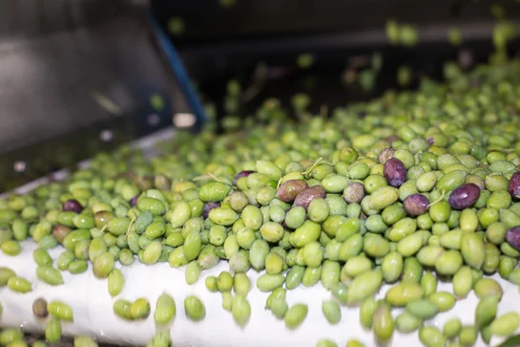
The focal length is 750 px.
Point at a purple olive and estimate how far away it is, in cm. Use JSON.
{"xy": [465, 196], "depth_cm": 48.0}
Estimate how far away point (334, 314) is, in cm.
46.9
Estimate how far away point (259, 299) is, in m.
0.494
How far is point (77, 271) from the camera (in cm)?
54.0
